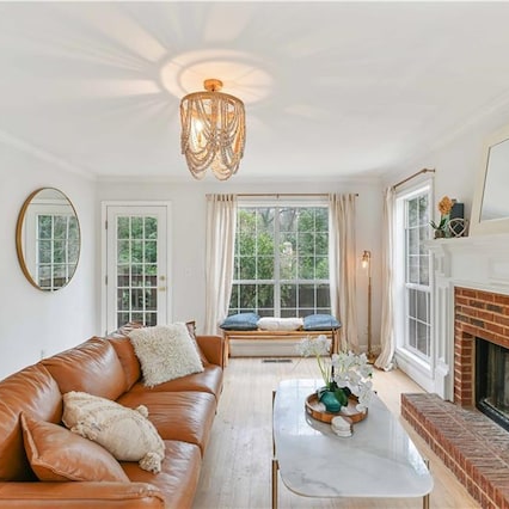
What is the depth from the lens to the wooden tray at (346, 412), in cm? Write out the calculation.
Edge pixels: (305, 406), (367, 414)
Real span across the line of sight ~ 36.7 cm
Apparent span = sqrt((367 - 305)**2 + (414 - 406)**2) = 63 px
Focal length ~ 390 px
Depth = focal length * real span / apparent span = 390 * 36.7 / 63 = 227.2 cm
